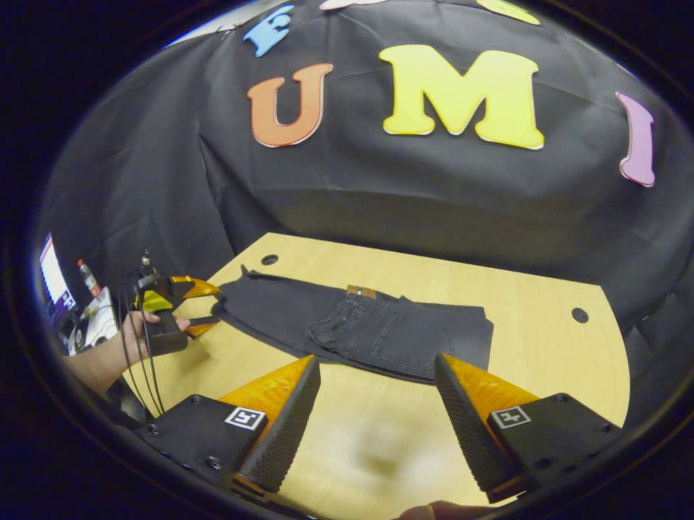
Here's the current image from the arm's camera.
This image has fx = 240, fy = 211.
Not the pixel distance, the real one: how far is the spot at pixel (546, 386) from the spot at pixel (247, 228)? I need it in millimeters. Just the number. 1084
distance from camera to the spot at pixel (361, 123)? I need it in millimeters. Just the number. 479
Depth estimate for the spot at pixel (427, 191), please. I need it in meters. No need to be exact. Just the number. 0.50
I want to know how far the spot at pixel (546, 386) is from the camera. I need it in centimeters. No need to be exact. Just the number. 22
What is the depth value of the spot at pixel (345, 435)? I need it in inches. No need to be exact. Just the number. 10
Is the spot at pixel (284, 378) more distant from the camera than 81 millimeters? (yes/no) yes
